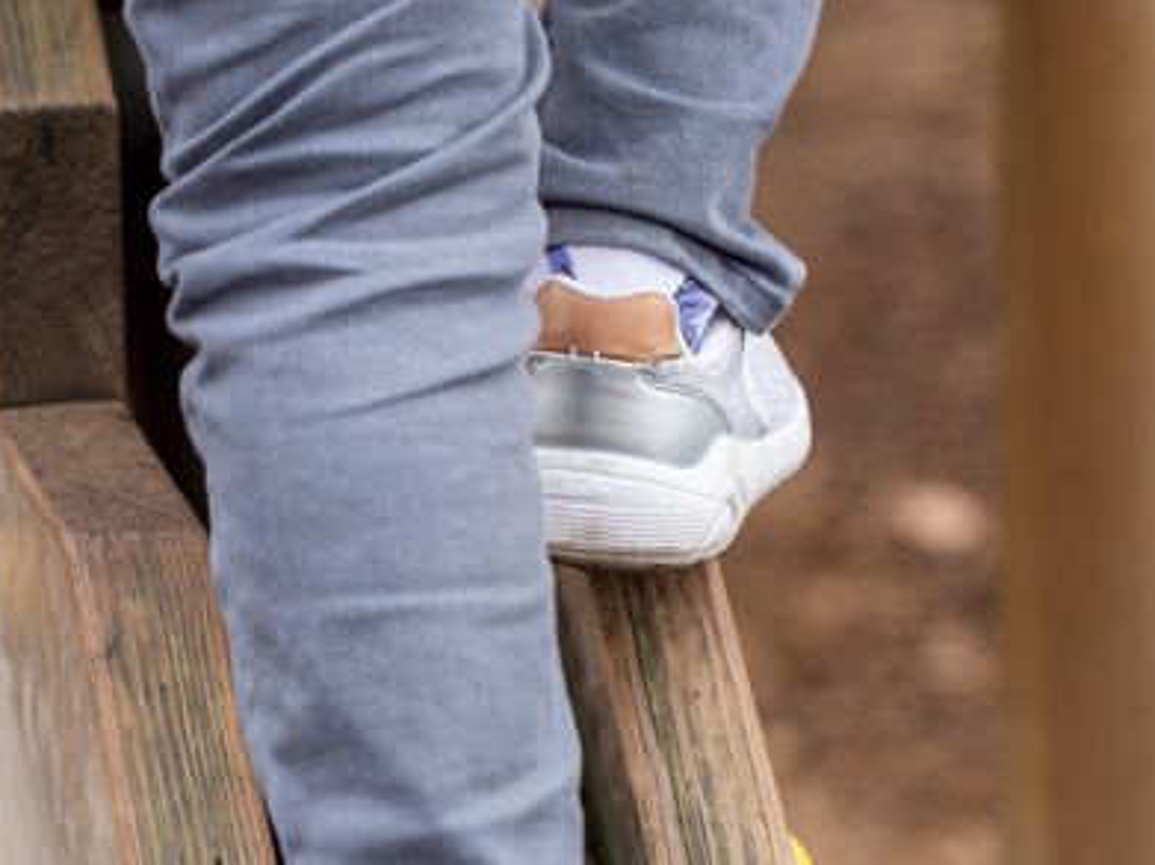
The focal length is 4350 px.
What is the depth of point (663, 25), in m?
1.249
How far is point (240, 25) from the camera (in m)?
1.131
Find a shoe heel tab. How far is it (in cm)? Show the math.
Location: (607, 323)
Edges: (542, 314), (677, 335)
Size in the image = √((677 - 542)² + (335 - 314)²) = 137 px
True size ≈ 3.9 cm
Distance = focal length × true size / size in the image = 4350 × 3.9 / 137 = 123.8 cm
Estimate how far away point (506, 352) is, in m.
1.151
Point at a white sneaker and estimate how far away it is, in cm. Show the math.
Location: (654, 429)
Edges: (539, 290), (742, 521)
Size in the image = √((742 - 539)² + (521 - 290)²) = 308 px
True size ≈ 8.7 cm
Distance = focal length × true size / size in the image = 4350 × 8.7 / 308 = 122.9 cm
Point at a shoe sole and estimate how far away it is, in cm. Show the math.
Location: (663, 500)
Edges: (547, 526), (802, 464)
Size in the image = √((802 - 547)² + (526 - 464)²) = 262 px
True size ≈ 7.4 cm
Distance = focal length × true size / size in the image = 4350 × 7.4 / 262 = 122.9 cm
